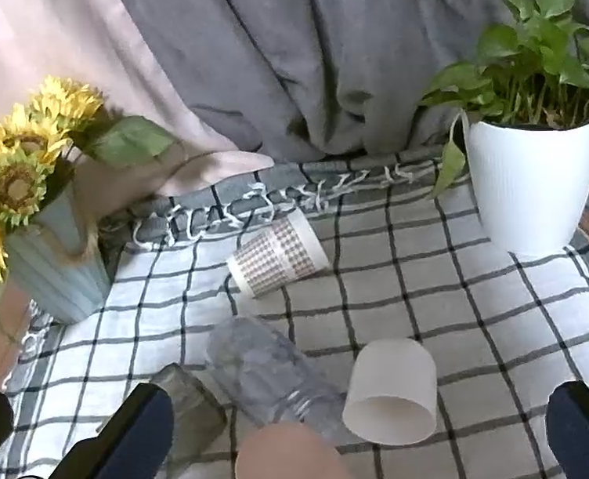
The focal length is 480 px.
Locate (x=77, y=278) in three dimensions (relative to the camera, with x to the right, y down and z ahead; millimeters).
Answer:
(-263, 45, 539)

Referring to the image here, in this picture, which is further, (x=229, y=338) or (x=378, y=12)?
(x=378, y=12)

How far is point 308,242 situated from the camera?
1.579 feet

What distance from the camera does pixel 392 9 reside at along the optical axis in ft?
1.458

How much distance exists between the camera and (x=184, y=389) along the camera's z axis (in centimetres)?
36.3

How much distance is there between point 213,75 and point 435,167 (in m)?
0.299

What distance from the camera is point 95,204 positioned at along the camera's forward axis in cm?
63.1

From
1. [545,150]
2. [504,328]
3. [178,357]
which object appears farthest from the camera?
[178,357]

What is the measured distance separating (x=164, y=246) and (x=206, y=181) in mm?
110

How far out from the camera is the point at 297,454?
0.819 ft

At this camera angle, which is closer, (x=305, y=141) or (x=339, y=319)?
(x=339, y=319)

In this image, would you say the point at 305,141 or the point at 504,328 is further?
the point at 305,141

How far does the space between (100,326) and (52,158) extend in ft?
0.705

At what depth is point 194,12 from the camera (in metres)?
0.472

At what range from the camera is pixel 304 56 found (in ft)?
1.733

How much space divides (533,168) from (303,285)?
26.4 centimetres

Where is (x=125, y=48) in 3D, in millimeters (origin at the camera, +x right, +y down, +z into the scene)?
(-225, -245, 566)

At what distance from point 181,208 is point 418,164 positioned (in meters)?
0.321

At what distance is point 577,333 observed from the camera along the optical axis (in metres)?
0.367

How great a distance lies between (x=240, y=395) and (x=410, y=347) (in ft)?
0.445

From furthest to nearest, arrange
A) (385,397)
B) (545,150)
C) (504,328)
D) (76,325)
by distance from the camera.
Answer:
(76,325) → (504,328) → (545,150) → (385,397)

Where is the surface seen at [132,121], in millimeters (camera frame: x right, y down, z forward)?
(-196, -139, 543)

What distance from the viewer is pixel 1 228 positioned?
39.6cm
